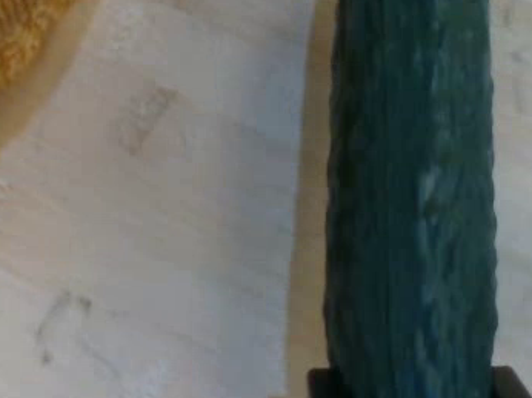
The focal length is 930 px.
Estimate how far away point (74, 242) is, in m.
0.26
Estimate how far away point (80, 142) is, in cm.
27.2
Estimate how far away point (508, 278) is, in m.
0.25
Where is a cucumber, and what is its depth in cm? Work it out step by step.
Position in the image: (411, 314)
Edges: (327, 232), (495, 228)
Size in the image = √((495 - 327)² + (232 - 228)²) = 168 px
True size ≈ 3.1 cm
Depth = focal length · true size / size in the image = 930 · 3.1 / 168 = 17.2 cm
